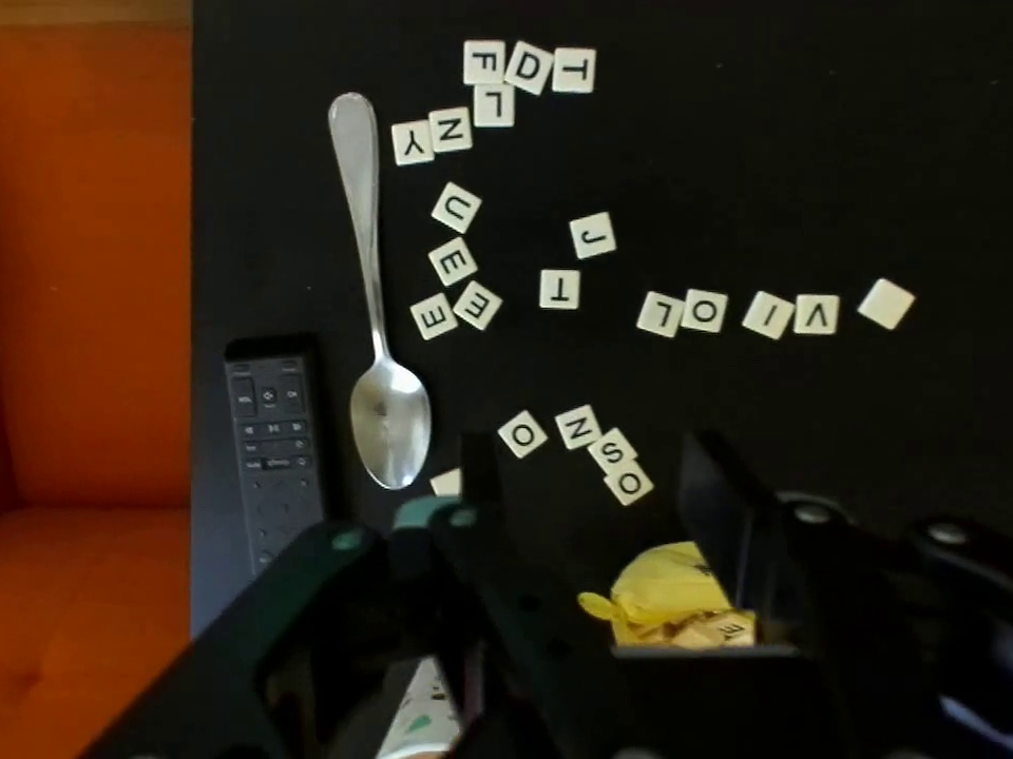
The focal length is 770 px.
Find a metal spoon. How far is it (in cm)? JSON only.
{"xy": [389, 422], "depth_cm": 39.8}
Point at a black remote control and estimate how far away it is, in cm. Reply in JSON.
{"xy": [274, 454], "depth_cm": 40.0}
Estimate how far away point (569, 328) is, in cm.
38.9
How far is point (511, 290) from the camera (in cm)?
38.7
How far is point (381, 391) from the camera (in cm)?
39.8
